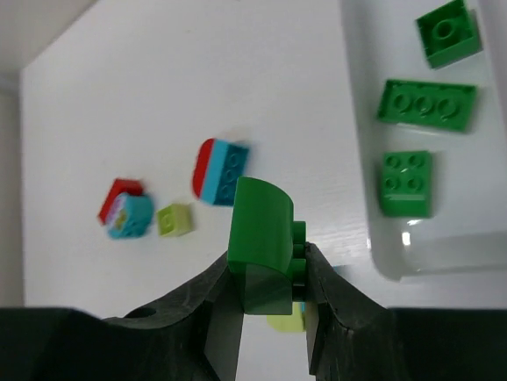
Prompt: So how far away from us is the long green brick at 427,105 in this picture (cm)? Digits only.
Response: 24.7

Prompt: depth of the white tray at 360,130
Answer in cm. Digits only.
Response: 24.6

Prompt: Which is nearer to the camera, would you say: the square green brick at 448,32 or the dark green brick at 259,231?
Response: dark green brick

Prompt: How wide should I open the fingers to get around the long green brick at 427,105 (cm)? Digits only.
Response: 3.2

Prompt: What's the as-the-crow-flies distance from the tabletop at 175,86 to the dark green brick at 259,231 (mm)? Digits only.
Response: 371

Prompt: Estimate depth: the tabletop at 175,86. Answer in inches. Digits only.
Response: 16.6

